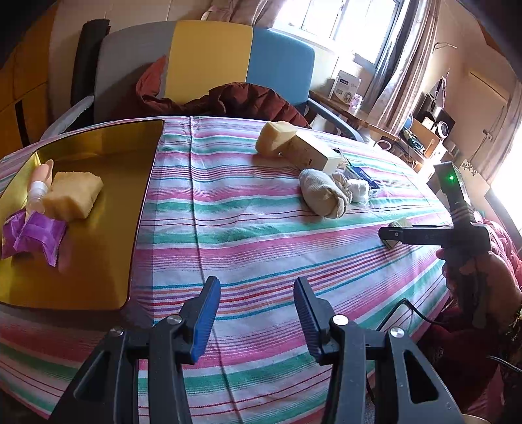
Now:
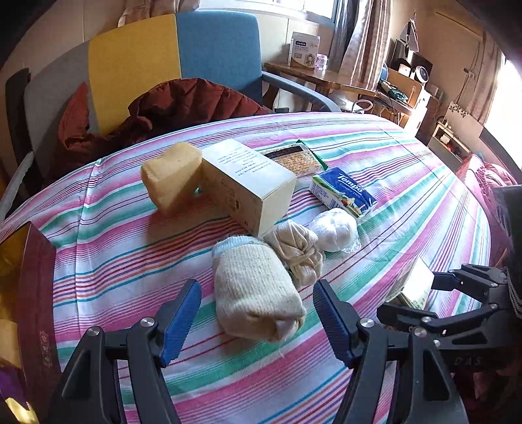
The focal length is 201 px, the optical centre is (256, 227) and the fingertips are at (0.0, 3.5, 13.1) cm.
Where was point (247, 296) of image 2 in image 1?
[326, 184]
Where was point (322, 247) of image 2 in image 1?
[352, 190]
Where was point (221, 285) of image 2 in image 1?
[311, 180]
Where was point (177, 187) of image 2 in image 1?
[282, 142]
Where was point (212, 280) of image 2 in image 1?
[299, 186]
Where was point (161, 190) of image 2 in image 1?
[277, 138]
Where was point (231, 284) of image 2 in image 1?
[318, 179]
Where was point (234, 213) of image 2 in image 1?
[305, 166]
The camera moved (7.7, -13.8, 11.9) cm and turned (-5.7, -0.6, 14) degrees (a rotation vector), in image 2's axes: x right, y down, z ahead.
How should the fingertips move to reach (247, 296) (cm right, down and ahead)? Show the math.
Match in image 1: (326, 184)
Lens distortion: small
Without the rotation = (326, 184) rotated by (5.7, 0.6, -14) degrees = (315, 146)
Parallax in y = 146 − 296 = -150 px
Pixels from centre = 146 − 227 = -81 px
Depth = (focal length × move down − pixels from centre × move ahead) / parallax = (201 × (-13.8) − (-81) × 11.9) / (-150) = (-2773.8 − (-963.9)) / (-150) = -1809.9 / (-150) = 12.1 cm
Right of the camera ≈ -0.6 cm
Down from the camera ≈ 4.4 cm
From the fingertips = (right, down, depth) − fingertips = (-0.6, 4.4, 12.1) − (0.0, 3.5, 13.1) = (-0.6, 0.9, -1.0) cm
Between the fingers? yes
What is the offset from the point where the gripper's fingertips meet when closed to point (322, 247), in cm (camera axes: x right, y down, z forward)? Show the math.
Match in image 1: (352, 190)
Lens distortion: too large to triangulate
Depth by eye ≈ 15.8 cm
Right of the camera ≈ 5.4 cm
Down from the camera ≈ 1.6 cm
From the fingertips = (right, down, depth) − fingertips = (5.4, 1.6, 15.8) − (0.0, 3.5, 13.1) = (5.4, -1.9, 2.7) cm
Between the fingers? no
